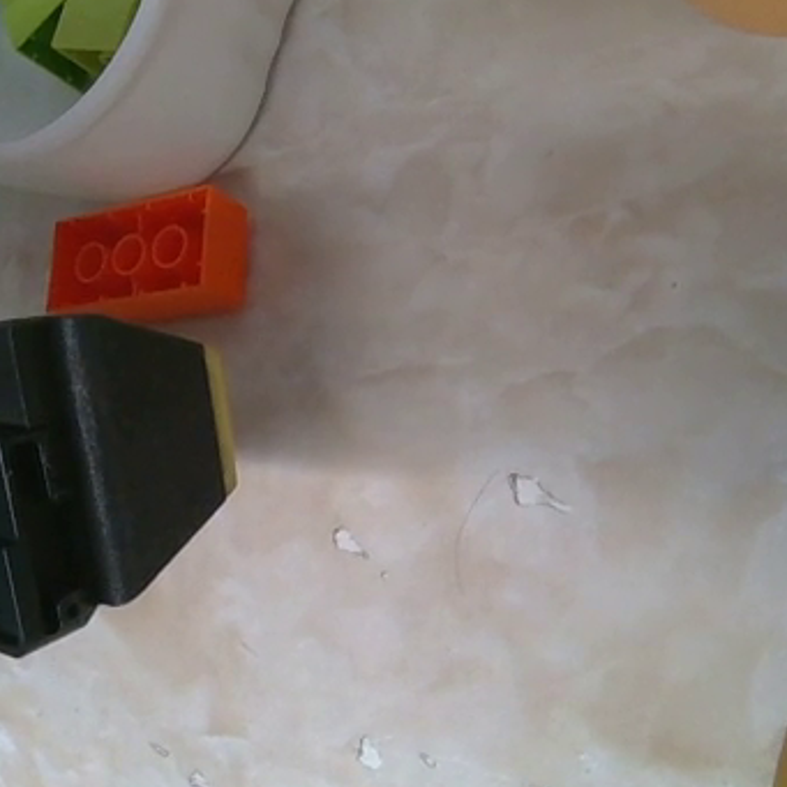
Moving straight along its axis, the tool tip reaches the level of the white tray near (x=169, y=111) after 19.1cm.
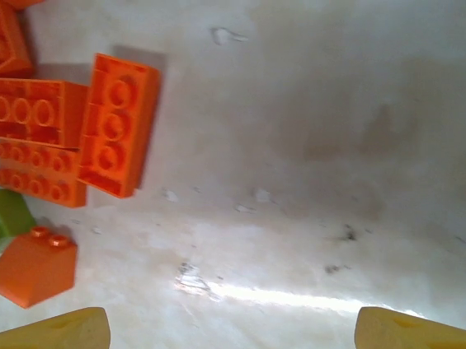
Moving straight along its axis, the tool tip reaches the level of the long orange lego near (x=124, y=86) after 9.5cm.
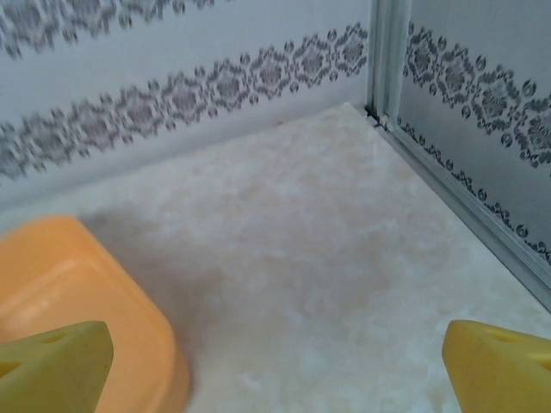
Moving straight along its axis, the tool tip reaches the level of the orange tray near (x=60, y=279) after 21.5cm.
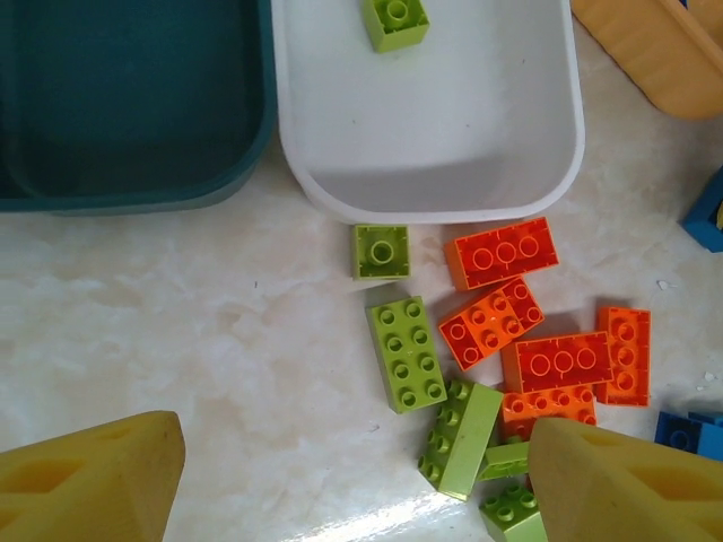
Moving straight along its axis, the tool tip reaches the level of the dark teal tray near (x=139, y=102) after 21.1cm.
